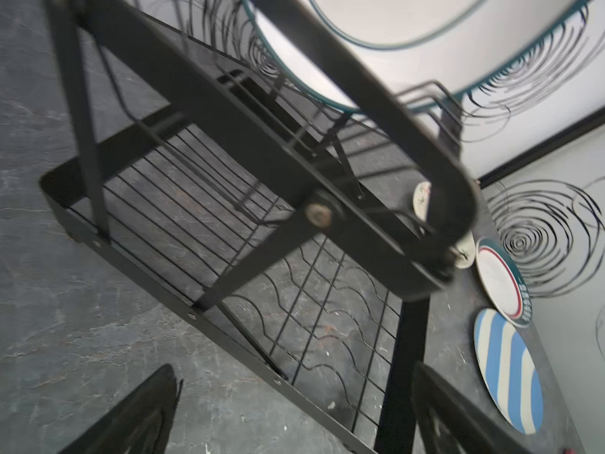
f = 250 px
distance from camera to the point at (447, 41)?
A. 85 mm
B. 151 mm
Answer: B. 151 mm
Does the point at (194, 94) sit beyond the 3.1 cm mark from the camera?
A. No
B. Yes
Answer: B. Yes
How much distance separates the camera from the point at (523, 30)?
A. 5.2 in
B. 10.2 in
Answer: A. 5.2 in
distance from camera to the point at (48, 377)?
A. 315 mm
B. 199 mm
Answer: B. 199 mm
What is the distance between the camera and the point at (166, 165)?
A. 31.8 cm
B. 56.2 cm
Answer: A. 31.8 cm
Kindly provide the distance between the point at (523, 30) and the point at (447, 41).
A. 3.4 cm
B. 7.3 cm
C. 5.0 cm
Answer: A. 3.4 cm
